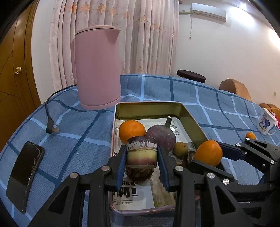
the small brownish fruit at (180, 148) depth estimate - 6.4 in
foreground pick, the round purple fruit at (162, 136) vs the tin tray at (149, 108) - the round purple fruit
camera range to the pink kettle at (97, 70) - 8.9 in
